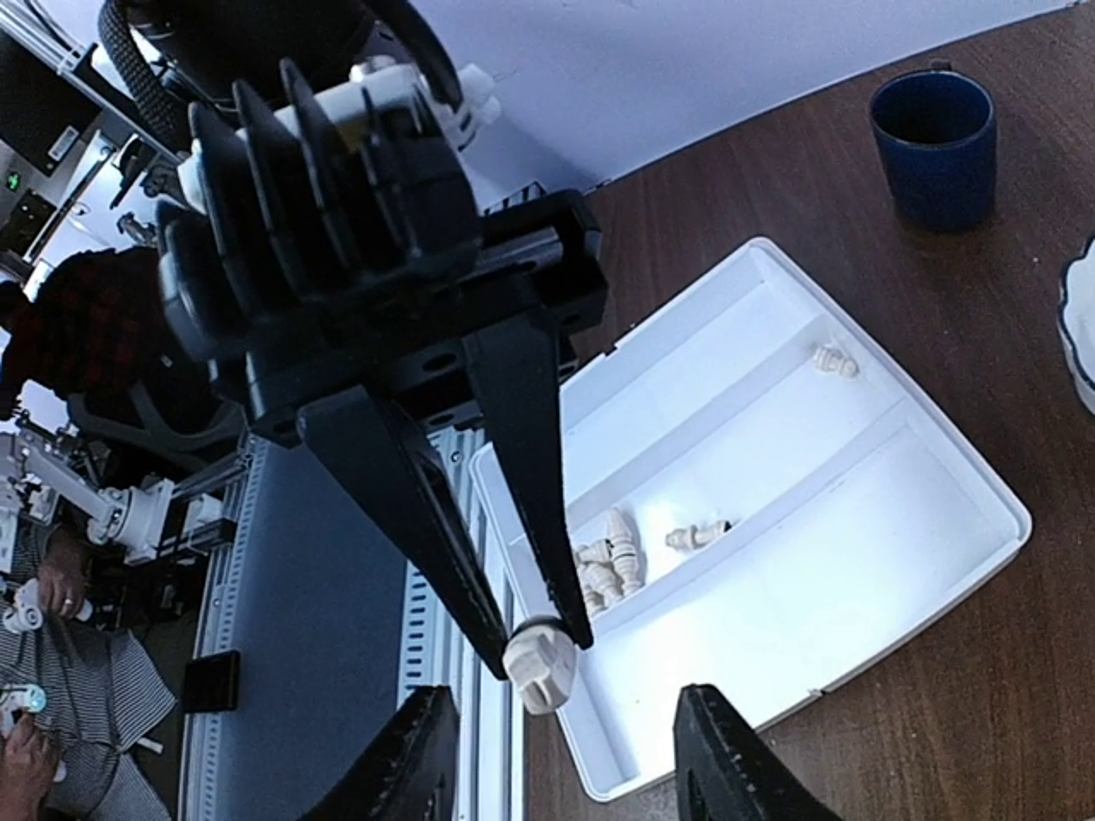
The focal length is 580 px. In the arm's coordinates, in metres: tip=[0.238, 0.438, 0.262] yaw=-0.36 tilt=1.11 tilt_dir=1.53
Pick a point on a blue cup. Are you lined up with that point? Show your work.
Blue cup: pixel (933, 118)
Going straight down, the gripper lands at: (805, 722)
Offset right in the image: about 0.207 m
Offset up in the image: about 0.345 m
Image right, in the arm's axes = (cos(yaw), sin(yaw)) = (cos(-0.36), sin(-0.36)) = (0.936, -0.352)
Image up, in the arm's axes = (-sin(yaw), cos(yaw)) = (0.352, 0.936)
Move = offset right * image right + offset up * image up = 0.207 * (0.936, -0.352) + 0.345 * (0.352, 0.936) = (0.315, 0.250) m
Goal = tip + move = (0.238, 0.438) + (0.315, 0.250) = (0.553, 0.688) m
Length of the move = sqrt(0.315^2 + 0.250^2) = 0.402 m
Lined up (within 0.02 m)? 0.402 >= 0.02, so no
